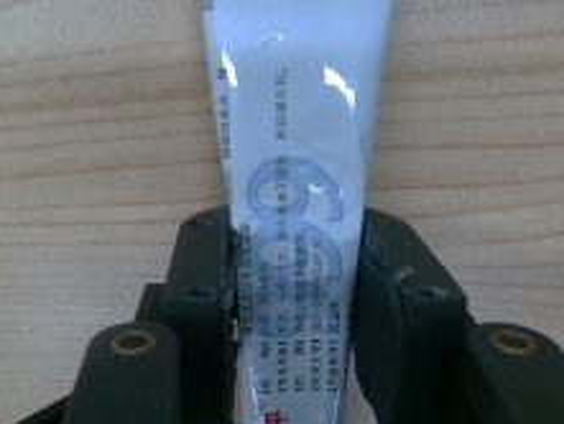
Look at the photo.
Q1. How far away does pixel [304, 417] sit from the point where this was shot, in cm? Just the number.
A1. 9.0

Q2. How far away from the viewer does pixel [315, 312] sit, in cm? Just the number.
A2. 8.5

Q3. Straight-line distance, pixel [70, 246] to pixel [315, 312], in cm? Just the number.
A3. 5.1

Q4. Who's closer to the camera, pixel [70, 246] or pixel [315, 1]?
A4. pixel [315, 1]

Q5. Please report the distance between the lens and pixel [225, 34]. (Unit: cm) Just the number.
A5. 7.4

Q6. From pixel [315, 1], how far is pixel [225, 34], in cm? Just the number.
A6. 1.2

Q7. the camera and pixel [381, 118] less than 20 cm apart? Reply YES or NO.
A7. YES

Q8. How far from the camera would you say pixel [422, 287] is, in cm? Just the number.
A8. 7.4

